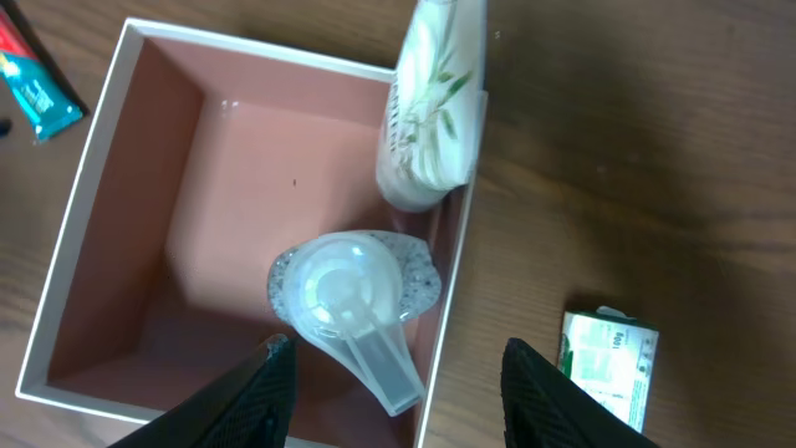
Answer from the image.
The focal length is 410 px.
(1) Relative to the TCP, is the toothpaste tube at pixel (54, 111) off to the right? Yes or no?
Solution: No.
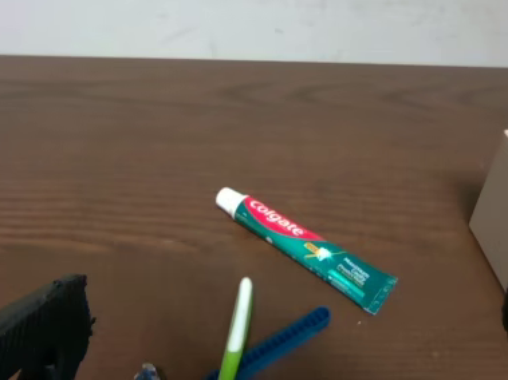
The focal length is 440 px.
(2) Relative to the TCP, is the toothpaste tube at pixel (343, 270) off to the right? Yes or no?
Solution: Yes.
